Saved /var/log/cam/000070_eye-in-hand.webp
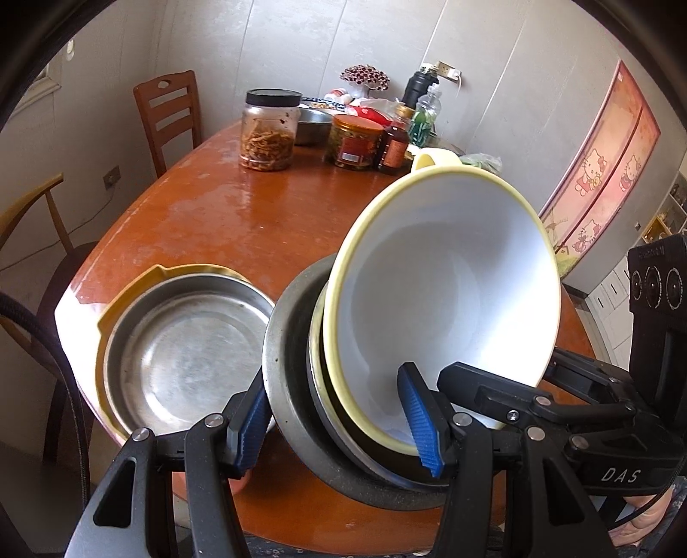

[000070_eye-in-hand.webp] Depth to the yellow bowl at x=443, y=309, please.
About 126 millimetres
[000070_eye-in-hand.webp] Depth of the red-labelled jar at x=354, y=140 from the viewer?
About 424 millimetres
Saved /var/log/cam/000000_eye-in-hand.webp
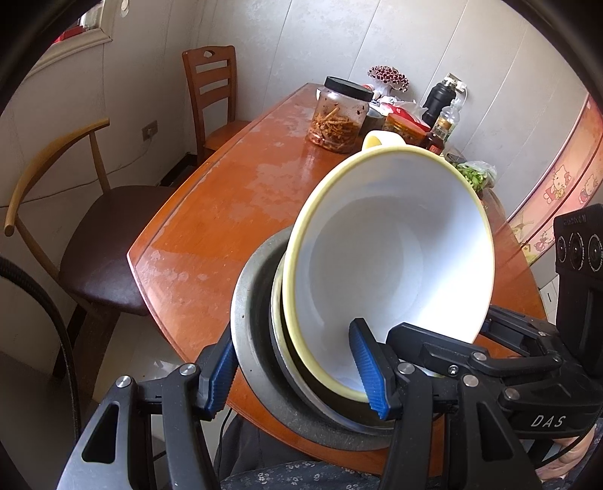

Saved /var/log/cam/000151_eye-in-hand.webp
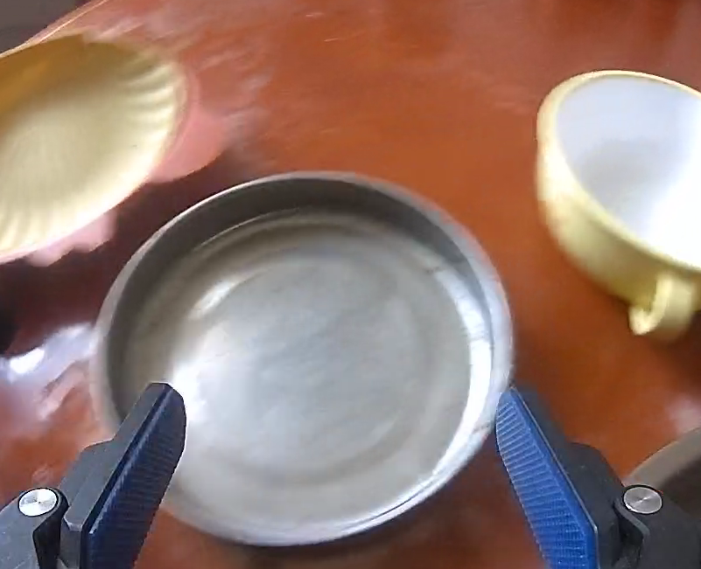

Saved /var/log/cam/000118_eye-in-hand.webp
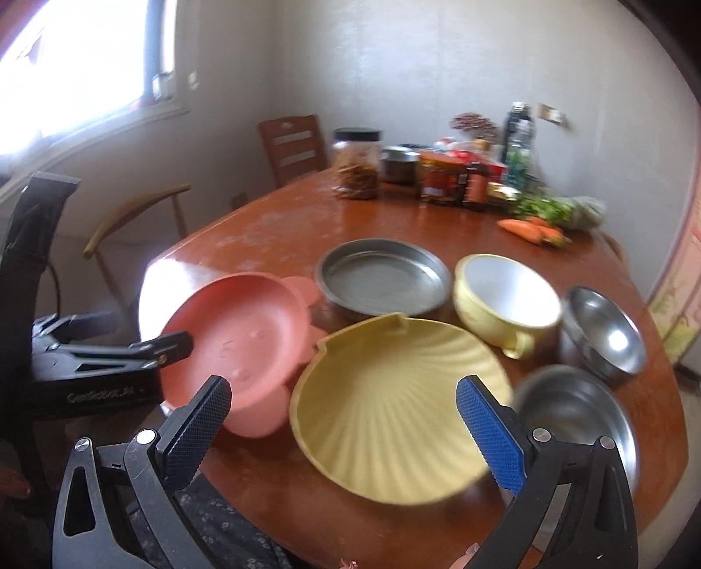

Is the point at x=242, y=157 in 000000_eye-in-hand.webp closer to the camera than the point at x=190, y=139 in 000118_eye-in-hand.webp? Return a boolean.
True
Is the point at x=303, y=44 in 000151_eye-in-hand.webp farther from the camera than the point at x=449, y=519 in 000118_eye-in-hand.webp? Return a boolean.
True
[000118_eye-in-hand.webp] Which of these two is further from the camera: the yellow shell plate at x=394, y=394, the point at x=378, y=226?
The point at x=378, y=226
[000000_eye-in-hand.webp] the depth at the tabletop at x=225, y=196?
About 263 millimetres
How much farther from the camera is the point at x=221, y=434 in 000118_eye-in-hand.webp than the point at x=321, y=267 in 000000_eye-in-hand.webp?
52 millimetres
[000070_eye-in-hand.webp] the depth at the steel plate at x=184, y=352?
About 167 millimetres
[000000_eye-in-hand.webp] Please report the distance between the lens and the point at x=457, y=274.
About 111 millimetres
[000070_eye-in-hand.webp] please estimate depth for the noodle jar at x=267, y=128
About 340 millimetres
